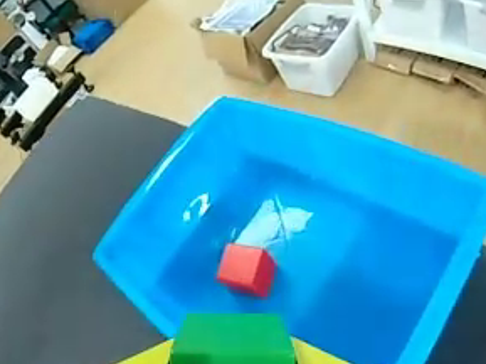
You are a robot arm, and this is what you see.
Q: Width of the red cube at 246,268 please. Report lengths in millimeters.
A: around 38 mm
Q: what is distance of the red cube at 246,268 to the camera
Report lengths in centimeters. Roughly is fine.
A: around 24 cm
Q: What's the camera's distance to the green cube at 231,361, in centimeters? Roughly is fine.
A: around 9 cm
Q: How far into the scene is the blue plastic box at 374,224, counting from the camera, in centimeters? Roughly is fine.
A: around 25 cm
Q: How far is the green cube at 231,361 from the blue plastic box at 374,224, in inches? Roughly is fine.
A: around 7 in
